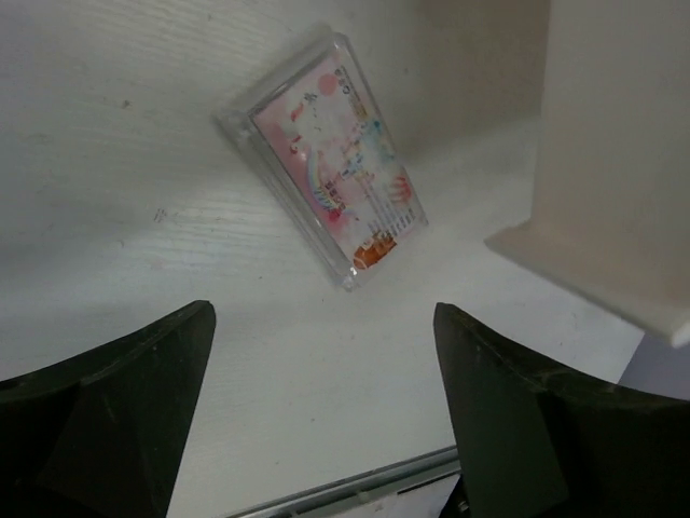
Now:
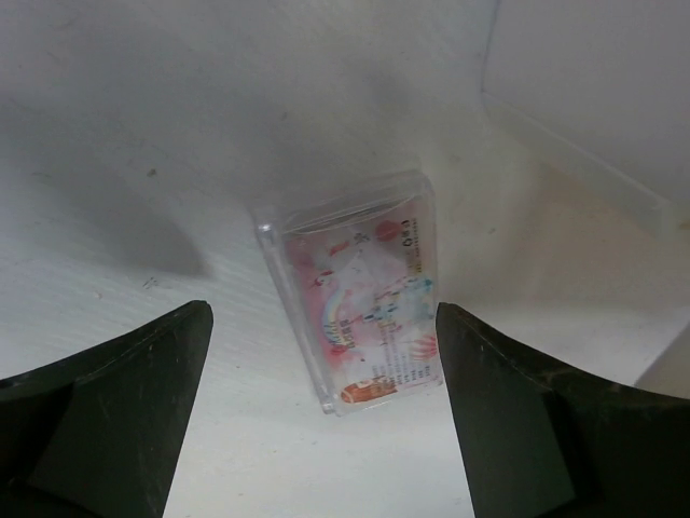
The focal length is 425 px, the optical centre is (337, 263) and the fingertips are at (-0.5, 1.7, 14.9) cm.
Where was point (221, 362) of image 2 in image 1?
[245, 278]
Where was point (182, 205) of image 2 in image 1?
[159, 125]
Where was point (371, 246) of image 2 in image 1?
[320, 102]
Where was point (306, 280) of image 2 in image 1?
[283, 150]
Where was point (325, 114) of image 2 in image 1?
[240, 4]
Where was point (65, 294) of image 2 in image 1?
[90, 250]
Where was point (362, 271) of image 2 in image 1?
[323, 128]
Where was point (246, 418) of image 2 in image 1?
[285, 326]
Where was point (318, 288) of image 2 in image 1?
[295, 156]
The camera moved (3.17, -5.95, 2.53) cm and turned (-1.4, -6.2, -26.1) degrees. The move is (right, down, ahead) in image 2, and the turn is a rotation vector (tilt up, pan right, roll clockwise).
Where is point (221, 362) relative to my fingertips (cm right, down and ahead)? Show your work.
Match in image 1: (245, 278)
Lens distortion: small
Corrected for the turn = (245, 278) rotated by (1.4, 6.2, 26.1) degrees = (296, 237)
Disparity in y = 237 - 362 = -125 px
Pixels from centre = 237 - 263 = -26 px
Depth = (focal length · move down - pixels from centre · move ahead) / disparity = (425 · (-5.95) - (-26) · 2.53) / (-125) = (-2528.75 - (-65.78)) / (-125) = -2462.97 / (-125) = 19.7 cm
Right of the camera = (x - centre x) · depth / focal length = (221 - 337) · 19.7 / 425 = -5.4 cm
Down from the camera = (y - centre y) · depth / focal length = (362 - 263) · 19.7 / 425 = 4.6 cm
From the fingertips = (right, down, depth) - fingertips = (-5.4, 4.6, 19.7) - (-0.5, 1.7, 14.9) = (-4.9, 2.9, 4.8) cm
If I closed now, would that point be between the fingertips? no
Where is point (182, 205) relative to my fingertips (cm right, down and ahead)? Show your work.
Match in image 1: (159, 125)
Lens distortion: small
Corrected for the turn = (159, 125) rotated by (1.4, 6.2, 26.1) degrees = (286, 65)
Disparity in y = 65 - 205 = -140 px
Pixels from centre = 65 - 263 = -198 px
Depth = (focal length · move down - pixels from centre · move ahead) / disparity = (425 · (-5.95) - (-198) · 2.53) / (-140) = (-2528.75 - (-500.94)) / (-140) = -2027.81 / (-140) = 14.5 cm
Right of the camera = (x - centre x) · depth / focal length = (182 - 337) · 14.5 / 425 = -5.3 cm
Down from the camera = (y - centre y) · depth / focal length = (205 - 263) · 14.5 / 425 = -2.0 cm
From the fingertips = (right, down, depth) - fingertips = (-5.3, -2.0, 14.5) - (-0.5, 1.7, 14.9) = (-4.8, -3.7, -0.4) cm
If I closed now, would that point be between the fingertips? no
